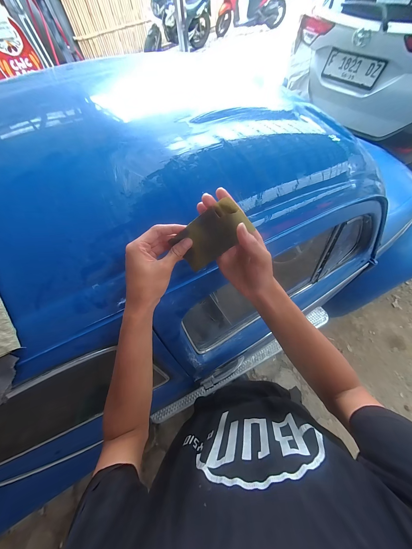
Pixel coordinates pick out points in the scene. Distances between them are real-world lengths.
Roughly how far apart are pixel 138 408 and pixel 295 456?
235 millimetres

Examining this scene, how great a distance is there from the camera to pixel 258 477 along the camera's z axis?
22.0cm

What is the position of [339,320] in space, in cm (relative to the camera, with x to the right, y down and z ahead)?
(105.3, 36.5, 153.5)

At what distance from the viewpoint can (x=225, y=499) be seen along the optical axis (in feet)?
0.659

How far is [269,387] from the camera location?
52.7 centimetres

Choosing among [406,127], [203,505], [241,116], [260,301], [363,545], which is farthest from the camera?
[406,127]

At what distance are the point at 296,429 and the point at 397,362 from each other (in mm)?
1641

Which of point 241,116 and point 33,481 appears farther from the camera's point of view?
point 33,481

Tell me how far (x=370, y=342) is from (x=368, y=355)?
99mm

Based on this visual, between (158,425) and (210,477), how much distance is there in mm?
1295

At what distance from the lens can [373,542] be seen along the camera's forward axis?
0.477ft

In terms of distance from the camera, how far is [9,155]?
1.145 feet

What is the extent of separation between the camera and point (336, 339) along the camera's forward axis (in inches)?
59.38

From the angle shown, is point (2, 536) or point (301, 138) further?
point (2, 536)

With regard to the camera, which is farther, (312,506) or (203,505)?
(203,505)

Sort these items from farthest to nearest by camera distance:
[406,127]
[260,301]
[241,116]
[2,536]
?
[406,127]
[2,536]
[241,116]
[260,301]

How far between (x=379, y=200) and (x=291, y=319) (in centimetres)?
54.1

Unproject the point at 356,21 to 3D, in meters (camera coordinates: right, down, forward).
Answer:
(1.058, -1.779, 1.367)

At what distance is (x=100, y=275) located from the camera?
317 mm

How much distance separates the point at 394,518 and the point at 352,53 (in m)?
2.430

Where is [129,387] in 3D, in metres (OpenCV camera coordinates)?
(-0.118, 0.175, 0.301)

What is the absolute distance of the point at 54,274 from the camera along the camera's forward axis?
0.998 feet

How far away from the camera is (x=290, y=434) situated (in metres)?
0.302
